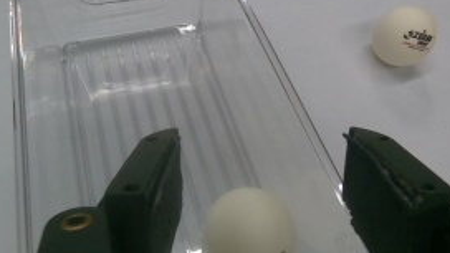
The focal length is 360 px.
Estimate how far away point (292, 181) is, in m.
0.200
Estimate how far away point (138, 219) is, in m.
0.068
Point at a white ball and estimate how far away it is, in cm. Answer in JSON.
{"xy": [404, 35], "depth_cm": 22.5}
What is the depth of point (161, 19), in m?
0.256
